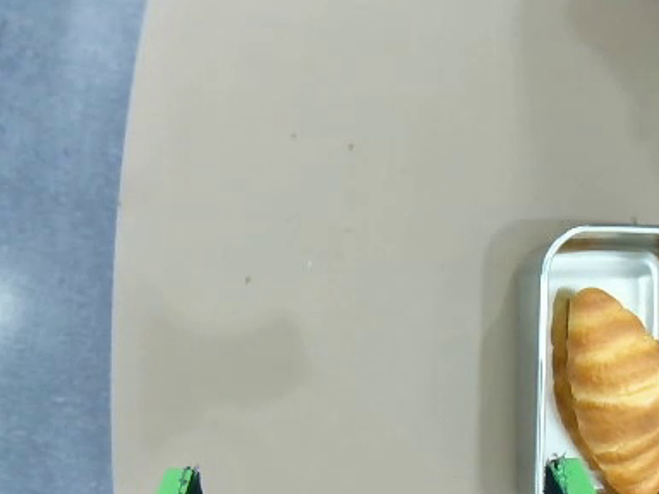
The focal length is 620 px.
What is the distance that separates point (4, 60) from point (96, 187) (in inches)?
14.40

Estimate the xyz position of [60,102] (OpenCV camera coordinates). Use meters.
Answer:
(-0.548, -0.300, 1.171)

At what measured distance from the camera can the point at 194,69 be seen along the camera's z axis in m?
0.349

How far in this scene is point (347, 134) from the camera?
357 millimetres

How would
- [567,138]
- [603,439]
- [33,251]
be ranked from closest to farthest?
[603,439] → [567,138] → [33,251]

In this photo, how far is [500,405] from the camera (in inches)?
14.26

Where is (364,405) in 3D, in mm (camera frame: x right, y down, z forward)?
(20, 92, 354)

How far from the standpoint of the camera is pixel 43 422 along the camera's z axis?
3.748ft

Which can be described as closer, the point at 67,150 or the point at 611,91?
the point at 611,91

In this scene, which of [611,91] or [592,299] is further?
[611,91]

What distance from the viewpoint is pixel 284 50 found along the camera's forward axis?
0.354 m

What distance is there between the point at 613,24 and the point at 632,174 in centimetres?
10.5

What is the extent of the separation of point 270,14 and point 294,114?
0.209 ft

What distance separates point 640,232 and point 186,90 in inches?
10.87

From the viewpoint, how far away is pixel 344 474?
352 mm

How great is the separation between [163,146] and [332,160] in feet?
0.317

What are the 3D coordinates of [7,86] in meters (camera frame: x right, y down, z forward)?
(-0.676, -0.344, 1.162)

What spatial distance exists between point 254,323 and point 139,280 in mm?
70

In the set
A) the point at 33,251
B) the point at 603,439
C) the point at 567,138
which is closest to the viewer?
the point at 603,439

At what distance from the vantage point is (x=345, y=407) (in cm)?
35.3

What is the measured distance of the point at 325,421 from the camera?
35.2cm

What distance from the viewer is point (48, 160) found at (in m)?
1.164

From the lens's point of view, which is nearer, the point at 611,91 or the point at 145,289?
the point at 145,289
